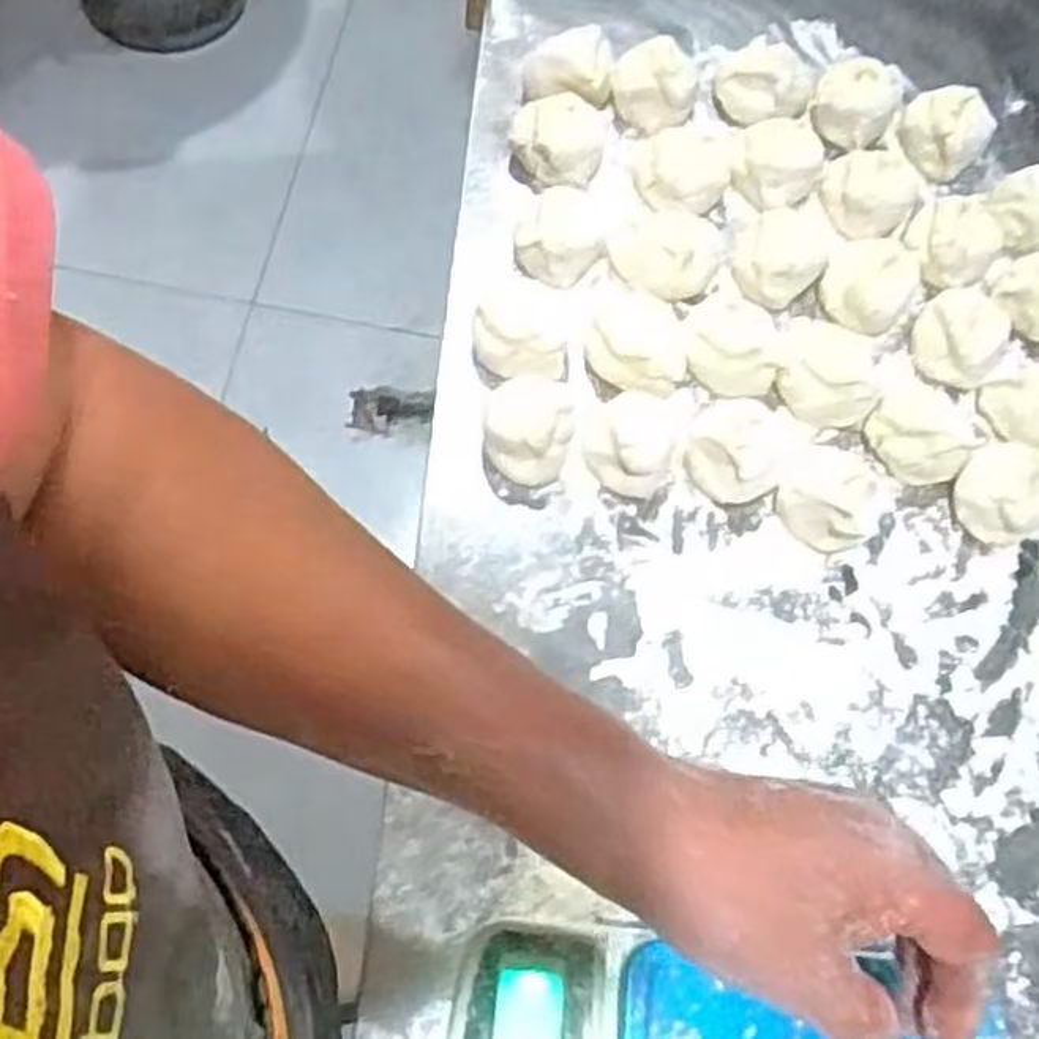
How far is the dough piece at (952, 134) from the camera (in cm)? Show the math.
Edge pixels: (907, 158), (983, 97)
True size: about 5.5 cm
Size in the image = sqrt((983 - 907)^2 + (158 - 97)^2) = 97 px
Focal length: about 1050 px
Distance from the camera = focal length * true size / size in the image = 1050 * 5.5 / 97 = 59.5 cm
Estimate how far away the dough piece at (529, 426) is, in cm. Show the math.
Edge pixels: (529, 377), (529, 489)
True size: about 5.4 cm
Size in the image = 489 - 377 = 112 px
Distance from the camera = focal length * true size / size in the image = 1050 * 5.4 / 112 = 50.6 cm
